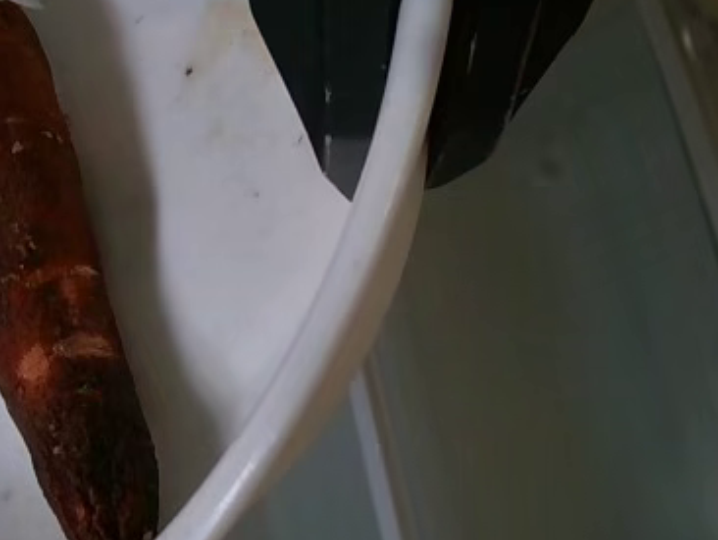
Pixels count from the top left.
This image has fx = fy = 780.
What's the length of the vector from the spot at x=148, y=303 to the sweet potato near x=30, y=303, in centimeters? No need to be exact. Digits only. 2
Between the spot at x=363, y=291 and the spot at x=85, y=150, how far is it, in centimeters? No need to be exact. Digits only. 10
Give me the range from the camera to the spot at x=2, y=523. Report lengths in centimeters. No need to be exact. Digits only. 13
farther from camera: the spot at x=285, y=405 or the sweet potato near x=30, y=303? sweet potato near x=30, y=303
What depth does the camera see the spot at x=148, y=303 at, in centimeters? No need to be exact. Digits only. 13
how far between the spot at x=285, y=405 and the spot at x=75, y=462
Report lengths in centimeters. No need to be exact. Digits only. 5
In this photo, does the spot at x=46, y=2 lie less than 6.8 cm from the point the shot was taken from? no
